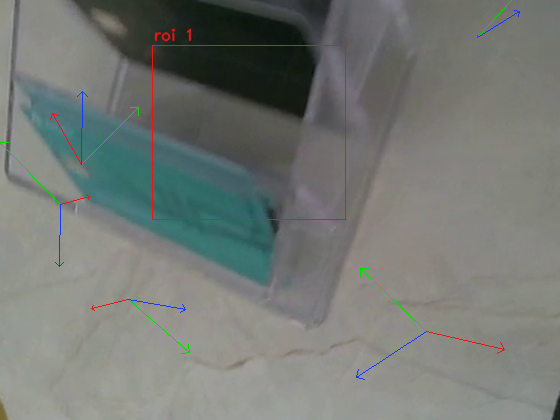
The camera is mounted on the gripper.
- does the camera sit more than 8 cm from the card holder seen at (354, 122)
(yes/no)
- yes
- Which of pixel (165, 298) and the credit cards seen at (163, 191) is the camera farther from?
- pixel (165, 298)
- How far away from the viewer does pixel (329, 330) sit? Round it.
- 19 cm
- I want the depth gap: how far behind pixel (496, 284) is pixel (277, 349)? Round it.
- 3 cm
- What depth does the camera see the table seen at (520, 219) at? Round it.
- 16 cm
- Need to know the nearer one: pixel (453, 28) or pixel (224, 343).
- pixel (453, 28)
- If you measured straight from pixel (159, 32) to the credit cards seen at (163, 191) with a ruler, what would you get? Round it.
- 4 cm
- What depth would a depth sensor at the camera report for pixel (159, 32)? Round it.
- 16 cm
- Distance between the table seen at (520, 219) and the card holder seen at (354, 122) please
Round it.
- 5 cm
